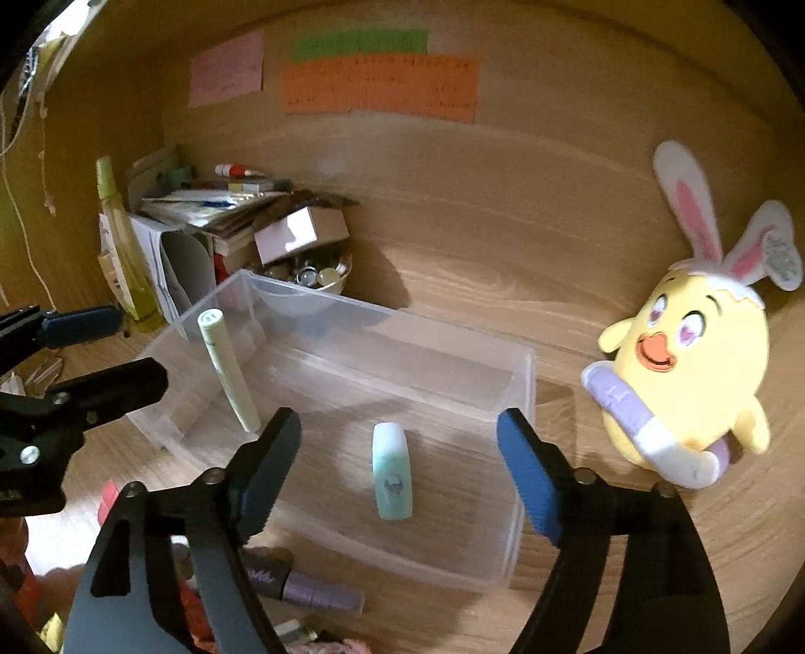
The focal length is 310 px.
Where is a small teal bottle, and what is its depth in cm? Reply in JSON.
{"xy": [393, 471], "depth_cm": 19.1}
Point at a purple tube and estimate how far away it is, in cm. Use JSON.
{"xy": [312, 594], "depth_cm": 12.1}
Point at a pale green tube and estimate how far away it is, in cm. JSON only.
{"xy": [227, 370], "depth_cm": 17.1}
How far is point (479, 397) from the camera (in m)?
0.253
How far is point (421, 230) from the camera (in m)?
0.304
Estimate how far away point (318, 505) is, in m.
0.183
